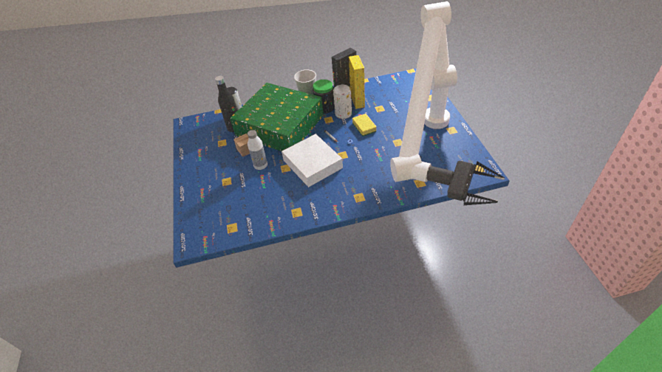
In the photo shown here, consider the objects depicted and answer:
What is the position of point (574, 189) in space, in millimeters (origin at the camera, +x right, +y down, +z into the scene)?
(1243, 17, 2208)

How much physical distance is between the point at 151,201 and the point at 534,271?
1.955m

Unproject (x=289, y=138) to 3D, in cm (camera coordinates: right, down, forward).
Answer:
(-14.7, -17.1, 155.1)

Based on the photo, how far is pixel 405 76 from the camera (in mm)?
1878

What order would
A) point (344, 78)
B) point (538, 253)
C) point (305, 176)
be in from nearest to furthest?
point (305, 176), point (344, 78), point (538, 253)

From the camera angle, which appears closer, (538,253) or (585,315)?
(585,315)

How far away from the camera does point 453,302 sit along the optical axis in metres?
1.843

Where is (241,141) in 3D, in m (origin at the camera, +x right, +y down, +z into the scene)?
(-0.330, -0.164, 1.591)

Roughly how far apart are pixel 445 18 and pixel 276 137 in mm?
708

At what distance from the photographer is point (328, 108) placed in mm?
1722

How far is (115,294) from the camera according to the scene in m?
1.992

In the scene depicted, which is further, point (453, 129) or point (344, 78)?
point (344, 78)

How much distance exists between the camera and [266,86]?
5.719 feet

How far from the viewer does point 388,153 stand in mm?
1567

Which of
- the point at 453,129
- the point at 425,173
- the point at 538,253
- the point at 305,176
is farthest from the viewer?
the point at 538,253

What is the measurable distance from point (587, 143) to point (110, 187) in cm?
270.2

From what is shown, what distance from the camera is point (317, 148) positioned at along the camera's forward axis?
1.540 meters

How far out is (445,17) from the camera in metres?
1.441

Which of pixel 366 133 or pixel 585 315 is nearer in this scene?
pixel 366 133

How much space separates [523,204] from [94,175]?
2.388 meters

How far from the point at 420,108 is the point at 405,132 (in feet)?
0.288

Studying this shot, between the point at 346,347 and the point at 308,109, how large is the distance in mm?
960

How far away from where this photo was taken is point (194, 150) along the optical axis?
165.1 centimetres
